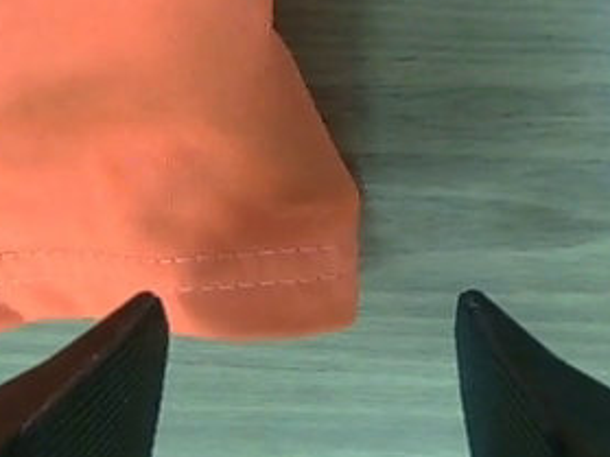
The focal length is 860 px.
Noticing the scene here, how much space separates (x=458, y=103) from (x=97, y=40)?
0.059 m

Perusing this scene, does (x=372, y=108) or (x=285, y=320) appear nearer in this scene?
(x=372, y=108)

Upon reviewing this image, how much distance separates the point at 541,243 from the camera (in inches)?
6.23

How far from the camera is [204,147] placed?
14.5cm

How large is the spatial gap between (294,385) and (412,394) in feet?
0.092

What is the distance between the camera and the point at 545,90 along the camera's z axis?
135mm

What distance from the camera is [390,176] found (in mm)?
154

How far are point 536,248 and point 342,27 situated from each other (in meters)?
0.057

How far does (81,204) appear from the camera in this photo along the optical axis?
163mm

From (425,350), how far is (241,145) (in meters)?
0.069

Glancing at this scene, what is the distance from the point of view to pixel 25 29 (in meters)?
0.138

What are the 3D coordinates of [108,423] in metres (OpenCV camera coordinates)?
(-0.025, 0.025, 0.113)

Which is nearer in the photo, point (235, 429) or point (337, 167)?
point (337, 167)

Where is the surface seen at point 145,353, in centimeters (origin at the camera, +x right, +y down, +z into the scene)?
(-2.4, 1.9, 13.3)

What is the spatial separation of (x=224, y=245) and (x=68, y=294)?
3.6 centimetres

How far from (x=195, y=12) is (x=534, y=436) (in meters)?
0.078

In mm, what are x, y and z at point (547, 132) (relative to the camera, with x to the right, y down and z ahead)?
(40, -16, 140)

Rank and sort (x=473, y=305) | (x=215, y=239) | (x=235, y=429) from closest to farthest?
(x=473, y=305) < (x=215, y=239) < (x=235, y=429)

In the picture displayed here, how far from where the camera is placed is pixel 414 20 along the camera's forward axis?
0.430 ft

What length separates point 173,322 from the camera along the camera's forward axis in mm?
167

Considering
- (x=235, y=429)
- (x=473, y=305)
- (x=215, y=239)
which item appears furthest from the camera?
(x=235, y=429)

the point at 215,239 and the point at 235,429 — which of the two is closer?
the point at 215,239

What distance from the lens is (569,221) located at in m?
0.153
